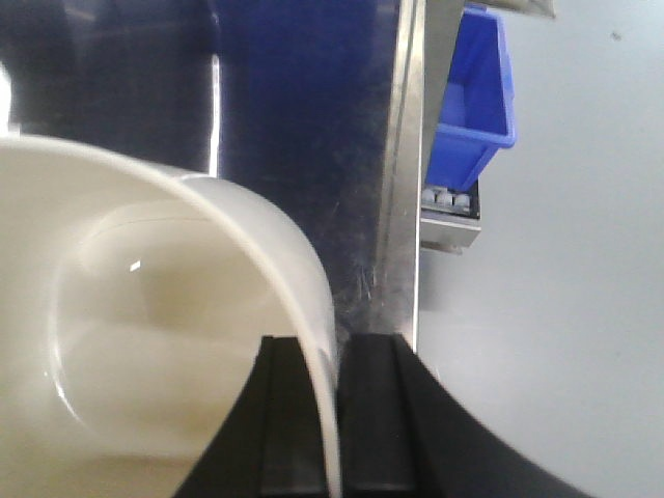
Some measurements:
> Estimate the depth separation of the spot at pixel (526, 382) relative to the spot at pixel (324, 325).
96.3 centimeters
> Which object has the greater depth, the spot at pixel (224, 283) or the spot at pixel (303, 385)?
The spot at pixel (224, 283)
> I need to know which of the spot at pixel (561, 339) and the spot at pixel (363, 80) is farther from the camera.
The spot at pixel (561, 339)
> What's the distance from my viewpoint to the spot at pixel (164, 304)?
19.6 centimeters
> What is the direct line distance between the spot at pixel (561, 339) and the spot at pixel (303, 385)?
116.1 centimeters
